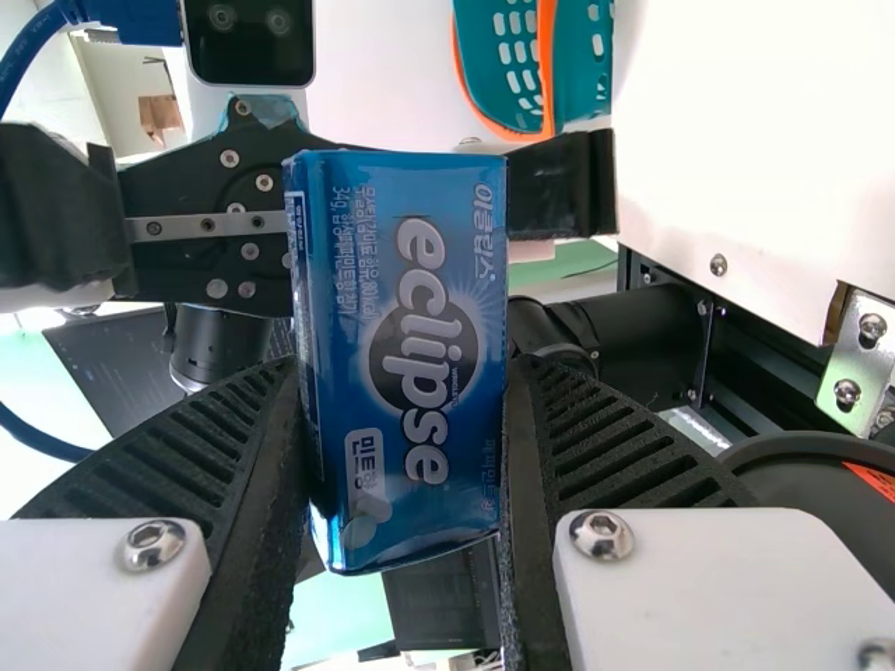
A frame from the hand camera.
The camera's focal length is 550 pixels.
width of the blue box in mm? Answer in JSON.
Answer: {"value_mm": 36}
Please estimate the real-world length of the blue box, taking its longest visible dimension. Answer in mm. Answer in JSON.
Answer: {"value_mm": 73}
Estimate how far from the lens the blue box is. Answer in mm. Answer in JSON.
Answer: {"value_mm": 91}
